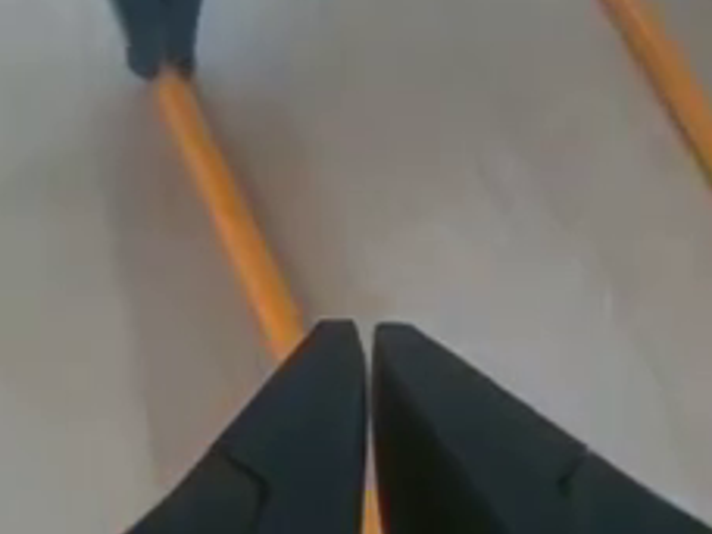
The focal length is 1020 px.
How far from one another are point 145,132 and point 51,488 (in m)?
0.095

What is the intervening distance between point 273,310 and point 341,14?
10.3cm

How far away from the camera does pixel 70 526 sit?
175 millimetres

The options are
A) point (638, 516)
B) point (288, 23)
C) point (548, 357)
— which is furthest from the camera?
point (288, 23)

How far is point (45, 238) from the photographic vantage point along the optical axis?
21.8 centimetres

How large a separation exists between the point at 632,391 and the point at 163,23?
0.460 ft

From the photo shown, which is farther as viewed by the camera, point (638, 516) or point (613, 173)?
point (613, 173)

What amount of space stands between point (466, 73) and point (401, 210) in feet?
0.168

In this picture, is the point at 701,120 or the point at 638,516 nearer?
the point at 638,516

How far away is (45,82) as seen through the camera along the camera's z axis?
0.833 ft

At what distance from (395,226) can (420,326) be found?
0.089 feet

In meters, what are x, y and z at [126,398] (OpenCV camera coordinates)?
(-0.044, 0.025, 0.191)

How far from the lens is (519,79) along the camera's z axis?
0.252 meters

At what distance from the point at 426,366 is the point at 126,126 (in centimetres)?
17.1

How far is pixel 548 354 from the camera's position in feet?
0.650

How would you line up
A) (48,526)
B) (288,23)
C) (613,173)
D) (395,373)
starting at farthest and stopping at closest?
(288,23) > (613,173) > (48,526) > (395,373)

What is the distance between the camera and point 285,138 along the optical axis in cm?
23.9

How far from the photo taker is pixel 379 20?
0.886 ft

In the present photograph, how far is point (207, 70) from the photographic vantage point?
0.842 feet

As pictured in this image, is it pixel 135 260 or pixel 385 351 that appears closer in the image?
pixel 385 351

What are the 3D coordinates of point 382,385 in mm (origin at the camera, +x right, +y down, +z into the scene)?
(2, 10, 88)

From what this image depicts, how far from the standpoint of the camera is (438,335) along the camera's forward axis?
0.659 feet

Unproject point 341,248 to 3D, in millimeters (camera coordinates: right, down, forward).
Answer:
(-3, -4, 216)
